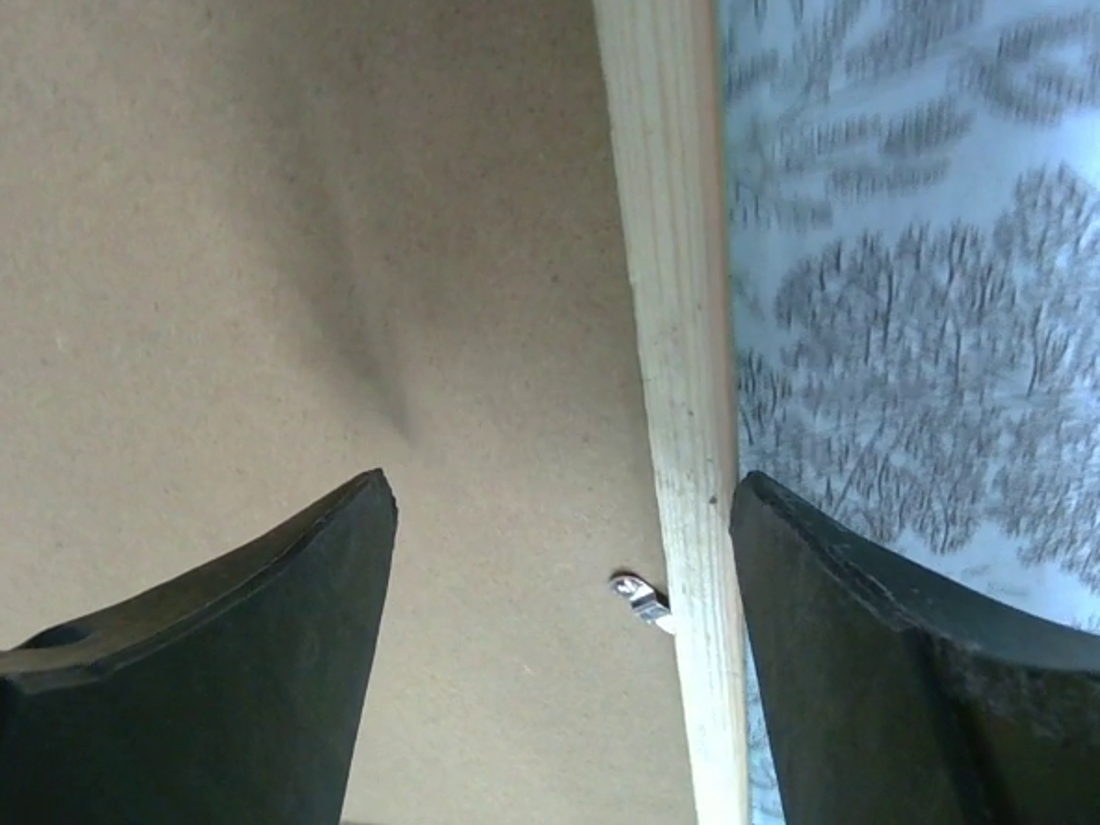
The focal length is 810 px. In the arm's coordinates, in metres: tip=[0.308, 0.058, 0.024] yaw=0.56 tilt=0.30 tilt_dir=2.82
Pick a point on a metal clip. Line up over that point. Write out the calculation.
Metal clip: at (651, 610)
Going straight down, the gripper lands at: (570, 448)
Offset right in the image ≈ 0.018 m
Offset up in the image ≈ -0.047 m
Image right, in the arm's axes = (cos(yaw), sin(yaw)) = (cos(0.56), sin(0.56)) = (0.847, 0.531)
Image up, in the arm's axes = (-sin(yaw), cos(yaw)) = (-0.531, 0.847)
Move = offset right × image right + offset up × image up = 0.018 × (0.847, 0.531) + (-0.047) × (-0.531, 0.847) = (0.040, -0.030) m
Target = tip + move = (0.308, 0.058) + (0.040, -0.030) = (0.348, 0.028) m
Distance to move = √(0.040² + (-0.030)²) = 0.050 m
Lined up before moving (within 0.02 m)? 0.050 ≥ 0.02, so no
